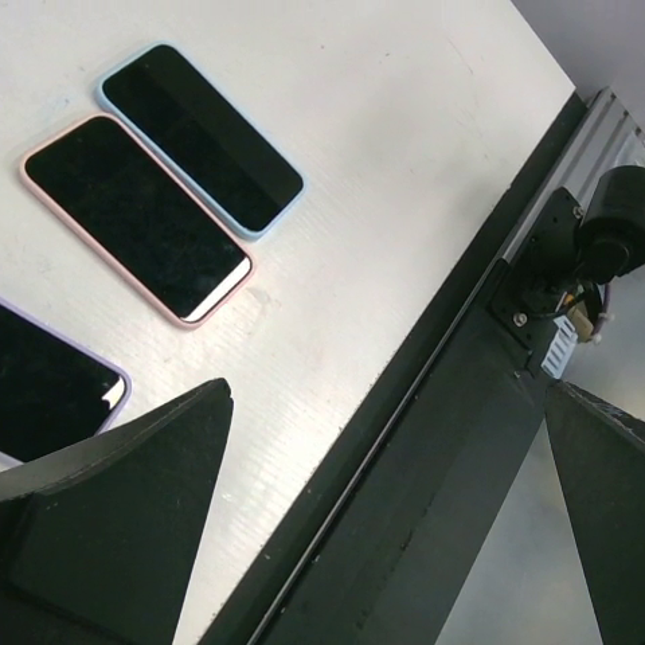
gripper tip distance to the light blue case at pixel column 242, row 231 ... 282 mm.
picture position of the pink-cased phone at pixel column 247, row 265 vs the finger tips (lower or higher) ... Higher.
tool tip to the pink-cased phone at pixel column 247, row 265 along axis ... 201 mm.
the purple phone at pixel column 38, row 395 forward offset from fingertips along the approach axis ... 83 mm.
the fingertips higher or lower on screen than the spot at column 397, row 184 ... Lower.
